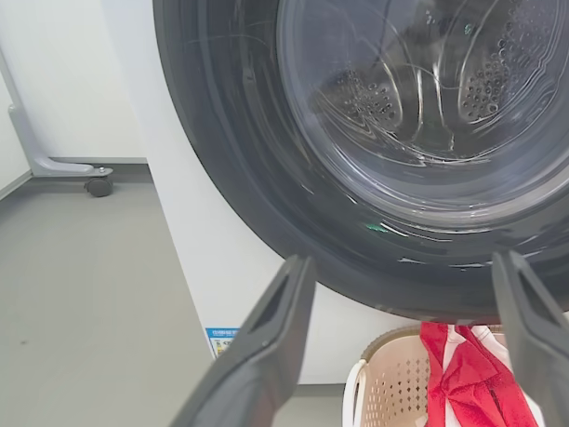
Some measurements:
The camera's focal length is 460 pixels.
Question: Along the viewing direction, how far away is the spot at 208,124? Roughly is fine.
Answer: about 0.44 metres

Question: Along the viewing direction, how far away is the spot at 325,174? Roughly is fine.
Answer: about 0.45 metres

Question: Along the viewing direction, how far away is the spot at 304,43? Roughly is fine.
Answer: about 0.42 metres

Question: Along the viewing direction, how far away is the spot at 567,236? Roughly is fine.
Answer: about 0.35 metres

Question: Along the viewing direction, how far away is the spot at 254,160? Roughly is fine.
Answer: about 0.45 metres

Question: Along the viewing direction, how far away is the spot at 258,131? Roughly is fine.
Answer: about 0.44 metres

